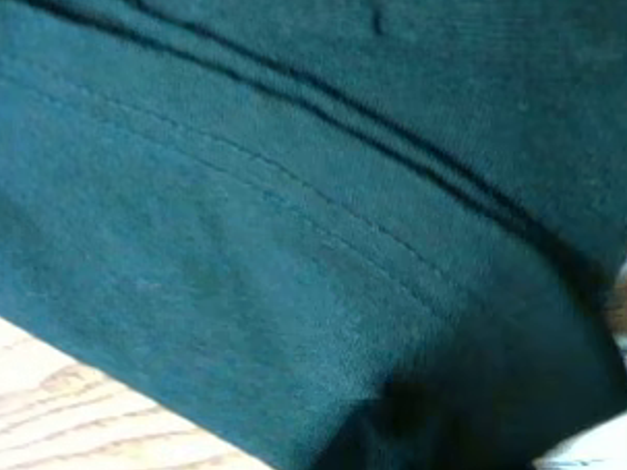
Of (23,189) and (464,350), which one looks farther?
(23,189)

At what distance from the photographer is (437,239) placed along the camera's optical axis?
0.093 metres

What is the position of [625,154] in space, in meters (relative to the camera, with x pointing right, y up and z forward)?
(0.039, 0.010, 0.078)

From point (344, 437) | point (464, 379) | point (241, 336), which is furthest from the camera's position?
point (241, 336)

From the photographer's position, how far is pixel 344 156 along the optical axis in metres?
0.096

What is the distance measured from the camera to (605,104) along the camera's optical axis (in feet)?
0.251

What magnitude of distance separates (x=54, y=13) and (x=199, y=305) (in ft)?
0.178

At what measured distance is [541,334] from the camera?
0.309 feet

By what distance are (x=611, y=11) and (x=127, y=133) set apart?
0.079 m

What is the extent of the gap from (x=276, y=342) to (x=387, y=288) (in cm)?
2.8

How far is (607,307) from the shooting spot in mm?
92

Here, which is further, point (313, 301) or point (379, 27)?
point (313, 301)

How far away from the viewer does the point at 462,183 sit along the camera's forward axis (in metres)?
0.089

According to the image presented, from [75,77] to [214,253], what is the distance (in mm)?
37

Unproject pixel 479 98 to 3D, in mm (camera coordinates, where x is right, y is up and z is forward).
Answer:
(21, 18, 83)

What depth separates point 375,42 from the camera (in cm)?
8.7

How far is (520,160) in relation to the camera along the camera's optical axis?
8.4cm

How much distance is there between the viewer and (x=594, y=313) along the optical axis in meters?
0.091

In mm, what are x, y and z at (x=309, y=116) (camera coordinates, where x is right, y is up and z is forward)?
(0, 17, 96)

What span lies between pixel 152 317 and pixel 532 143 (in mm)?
83

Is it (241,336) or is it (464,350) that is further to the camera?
(241,336)

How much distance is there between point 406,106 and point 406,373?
0.137 ft

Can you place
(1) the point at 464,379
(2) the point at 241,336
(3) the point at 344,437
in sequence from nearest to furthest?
(3) the point at 344,437, (1) the point at 464,379, (2) the point at 241,336
